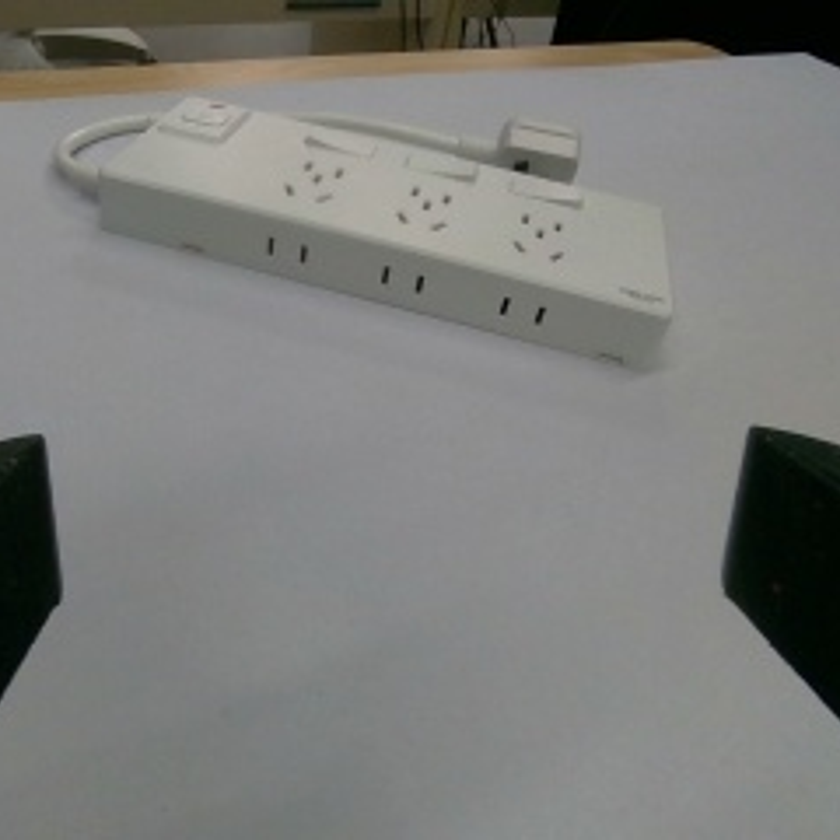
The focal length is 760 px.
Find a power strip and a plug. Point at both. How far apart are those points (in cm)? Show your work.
Power strip: pixel (393, 229), depth ≈ 27.5 cm
Plug: pixel (540, 148), depth ≈ 32.9 cm
Offset across the image ≈ 8.5 cm
Depth offset = 32.9 - 27.5 = 5.4 cm
Total distance = √(offset across the image² + depth offset²) = √(8.5² + 5.4²) = 10.1 cm
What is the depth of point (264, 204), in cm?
27.9
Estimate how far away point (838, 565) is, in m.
0.079
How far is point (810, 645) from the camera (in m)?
0.083
